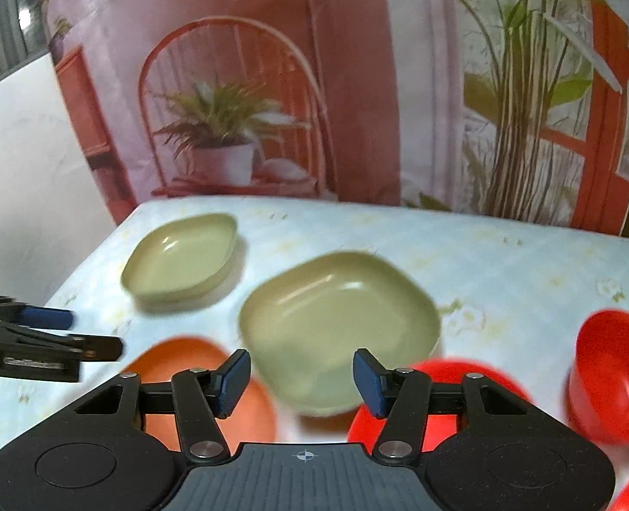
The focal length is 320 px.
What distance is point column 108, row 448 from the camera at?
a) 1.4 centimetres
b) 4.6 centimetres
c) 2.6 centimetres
b
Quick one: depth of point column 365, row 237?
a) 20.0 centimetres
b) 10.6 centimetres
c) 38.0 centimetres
c
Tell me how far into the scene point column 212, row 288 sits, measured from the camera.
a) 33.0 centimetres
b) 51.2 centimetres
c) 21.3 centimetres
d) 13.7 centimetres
a
